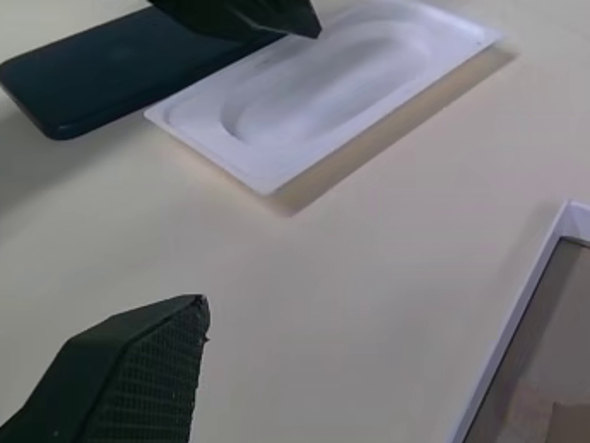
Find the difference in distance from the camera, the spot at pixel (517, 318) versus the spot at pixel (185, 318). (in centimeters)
12.7 centimetres
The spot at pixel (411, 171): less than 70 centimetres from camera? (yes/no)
yes
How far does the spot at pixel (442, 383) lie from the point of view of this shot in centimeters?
21.5 centimetres
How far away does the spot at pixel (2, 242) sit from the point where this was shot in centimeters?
29.8 centimetres
